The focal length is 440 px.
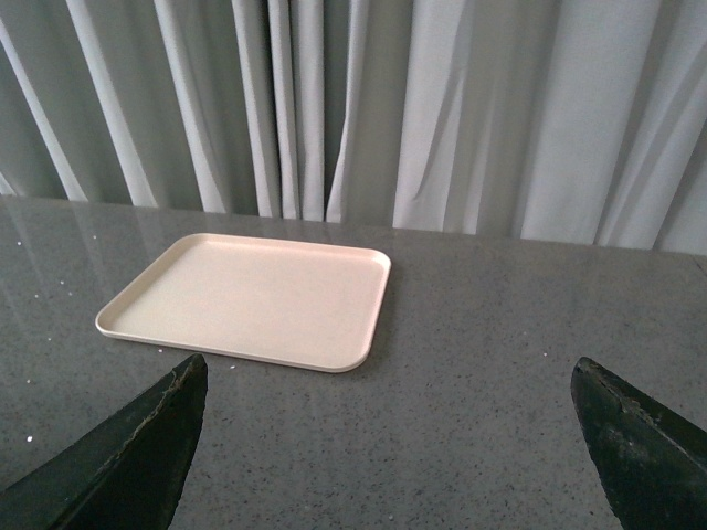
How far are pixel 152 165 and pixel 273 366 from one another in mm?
464

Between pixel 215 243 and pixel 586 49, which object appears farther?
pixel 215 243

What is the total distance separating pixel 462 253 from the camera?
0.61 metres

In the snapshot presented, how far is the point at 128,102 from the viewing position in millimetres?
653

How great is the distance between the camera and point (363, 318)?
49.0cm

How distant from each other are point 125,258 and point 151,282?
0.09 meters

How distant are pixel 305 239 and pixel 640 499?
0.59m

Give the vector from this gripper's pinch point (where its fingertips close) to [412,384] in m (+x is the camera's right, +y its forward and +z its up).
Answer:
(0.047, 0.309, -0.084)

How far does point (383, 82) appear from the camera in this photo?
0.57m

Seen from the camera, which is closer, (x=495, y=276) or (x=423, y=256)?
(x=495, y=276)

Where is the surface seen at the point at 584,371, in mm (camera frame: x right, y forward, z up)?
(50, 95, -22)

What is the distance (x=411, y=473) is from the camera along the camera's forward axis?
1.094ft

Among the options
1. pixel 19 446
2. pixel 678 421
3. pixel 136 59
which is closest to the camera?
pixel 678 421

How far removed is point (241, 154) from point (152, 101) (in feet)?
0.51

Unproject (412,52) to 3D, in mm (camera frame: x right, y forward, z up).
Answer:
(70, 520, 259)

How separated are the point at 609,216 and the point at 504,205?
13.7cm

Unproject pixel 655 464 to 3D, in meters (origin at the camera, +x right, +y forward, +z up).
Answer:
(0.052, 0.075, -0.033)

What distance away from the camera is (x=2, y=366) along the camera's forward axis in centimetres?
43.1

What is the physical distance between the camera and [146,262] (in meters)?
0.60

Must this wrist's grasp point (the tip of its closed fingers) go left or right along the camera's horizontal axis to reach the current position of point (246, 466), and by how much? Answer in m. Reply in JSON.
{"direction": "left", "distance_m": 0.091}

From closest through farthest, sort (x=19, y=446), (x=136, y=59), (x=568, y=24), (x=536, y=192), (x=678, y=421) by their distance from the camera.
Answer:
1. (x=678, y=421)
2. (x=19, y=446)
3. (x=568, y=24)
4. (x=536, y=192)
5. (x=136, y=59)

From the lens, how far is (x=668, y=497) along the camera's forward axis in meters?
0.07

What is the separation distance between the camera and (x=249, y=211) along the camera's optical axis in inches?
29.34

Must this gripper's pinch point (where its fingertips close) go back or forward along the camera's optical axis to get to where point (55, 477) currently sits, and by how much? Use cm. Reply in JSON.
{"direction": "back", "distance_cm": 3.8}

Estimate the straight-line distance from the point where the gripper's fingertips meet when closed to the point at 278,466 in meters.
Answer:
0.28

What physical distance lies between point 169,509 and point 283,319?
407 millimetres

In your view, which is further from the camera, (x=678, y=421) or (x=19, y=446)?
(x=19, y=446)
